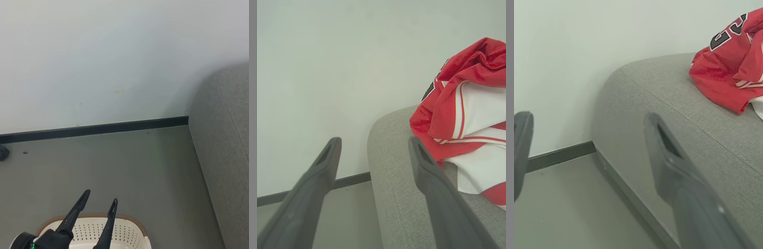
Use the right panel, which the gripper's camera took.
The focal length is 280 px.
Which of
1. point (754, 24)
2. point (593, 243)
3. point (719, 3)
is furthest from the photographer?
point (719, 3)

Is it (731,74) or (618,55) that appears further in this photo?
(618,55)

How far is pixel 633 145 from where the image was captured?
622 mm

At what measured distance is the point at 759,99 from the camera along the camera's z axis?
0.534 metres

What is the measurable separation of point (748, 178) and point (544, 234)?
1.492 ft

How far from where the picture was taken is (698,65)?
59.8cm

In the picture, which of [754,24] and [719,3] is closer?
[754,24]

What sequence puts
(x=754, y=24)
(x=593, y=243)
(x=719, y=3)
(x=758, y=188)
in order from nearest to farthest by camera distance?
(x=758, y=188)
(x=754, y=24)
(x=593, y=243)
(x=719, y=3)

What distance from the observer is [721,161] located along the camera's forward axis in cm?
49.2

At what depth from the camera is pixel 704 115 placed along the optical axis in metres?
0.543

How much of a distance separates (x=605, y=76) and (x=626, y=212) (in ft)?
1.212

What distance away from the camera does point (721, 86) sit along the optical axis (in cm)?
56.1

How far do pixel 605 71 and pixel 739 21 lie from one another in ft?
1.135

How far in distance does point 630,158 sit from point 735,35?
1.071 feet

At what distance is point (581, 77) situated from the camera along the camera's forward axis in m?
0.718

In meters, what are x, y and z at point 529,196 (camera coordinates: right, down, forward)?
(-0.284, 0.191, 0.705)

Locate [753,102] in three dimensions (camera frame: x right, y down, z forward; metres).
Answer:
(0.207, -0.041, 0.553)

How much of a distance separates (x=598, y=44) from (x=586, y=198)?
16.21 inches

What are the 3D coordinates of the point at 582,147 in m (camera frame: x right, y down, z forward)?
(-0.172, 0.074, 0.864)

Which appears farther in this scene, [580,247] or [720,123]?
[580,247]

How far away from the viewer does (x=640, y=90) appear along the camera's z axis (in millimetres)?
616

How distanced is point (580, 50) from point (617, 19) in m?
0.124

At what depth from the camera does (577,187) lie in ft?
2.540
